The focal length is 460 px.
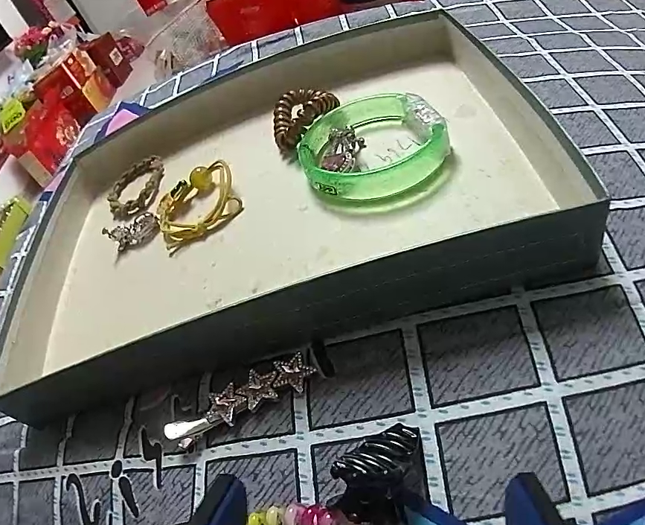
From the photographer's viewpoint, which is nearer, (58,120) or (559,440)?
(559,440)

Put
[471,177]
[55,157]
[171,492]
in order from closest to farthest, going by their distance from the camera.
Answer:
[171,492]
[471,177]
[55,157]

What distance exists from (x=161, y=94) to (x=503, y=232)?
0.400 metres

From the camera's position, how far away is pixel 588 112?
0.214 metres

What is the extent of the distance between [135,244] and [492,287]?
201 millimetres

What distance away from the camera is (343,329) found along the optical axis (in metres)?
0.171

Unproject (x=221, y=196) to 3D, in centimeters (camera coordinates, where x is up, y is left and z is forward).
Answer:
(3.5, 5.2, 23.4)

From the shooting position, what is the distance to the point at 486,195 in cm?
19.1

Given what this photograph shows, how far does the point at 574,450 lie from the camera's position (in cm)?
11.6

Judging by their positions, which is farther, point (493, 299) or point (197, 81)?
point (197, 81)

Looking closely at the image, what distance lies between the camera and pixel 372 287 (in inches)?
6.05

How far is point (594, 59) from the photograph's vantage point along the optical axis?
250 millimetres

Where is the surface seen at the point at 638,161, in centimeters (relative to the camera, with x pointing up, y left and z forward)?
(5.8, -14.9, 18.1)

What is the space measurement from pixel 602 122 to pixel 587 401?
0.161m

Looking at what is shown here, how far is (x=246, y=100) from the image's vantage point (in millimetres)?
306

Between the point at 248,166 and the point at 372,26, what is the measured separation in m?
0.128

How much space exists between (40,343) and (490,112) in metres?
0.288

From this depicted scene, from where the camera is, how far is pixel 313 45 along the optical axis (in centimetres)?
28.8

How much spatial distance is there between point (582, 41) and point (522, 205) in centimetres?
19.6

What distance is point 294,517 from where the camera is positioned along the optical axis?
12.8 cm

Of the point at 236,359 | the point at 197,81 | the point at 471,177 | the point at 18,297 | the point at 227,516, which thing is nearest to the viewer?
the point at 227,516

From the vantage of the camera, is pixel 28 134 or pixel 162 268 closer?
pixel 162 268

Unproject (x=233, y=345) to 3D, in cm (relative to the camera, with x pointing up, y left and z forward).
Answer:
(-3.0, 3.4, 17.0)
